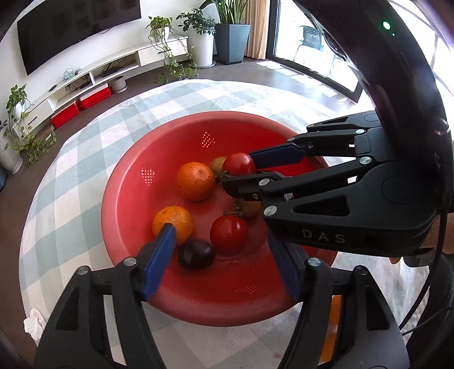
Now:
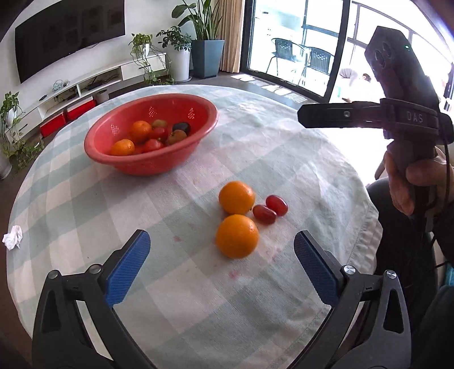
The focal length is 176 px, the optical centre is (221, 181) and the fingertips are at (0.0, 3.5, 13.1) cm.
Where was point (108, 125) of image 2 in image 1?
[138, 172]
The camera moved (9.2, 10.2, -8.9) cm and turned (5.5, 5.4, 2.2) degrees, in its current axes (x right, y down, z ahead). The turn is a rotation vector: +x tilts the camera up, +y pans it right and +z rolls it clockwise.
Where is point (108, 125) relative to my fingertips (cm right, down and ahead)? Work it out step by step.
In image 1: (138, 172)
Lens distortion: too large to triangulate
Depth: about 23.4 cm
Right of the camera: about -18.5 cm
Down from the camera: about -9.2 cm
Offset = (right, down, depth) - fingertips = (-18.5, -9.2, 23.4) - (0.0, 3.5, 13.1) = (-18.5, -12.7, 10.3) cm
Between the fingers? no
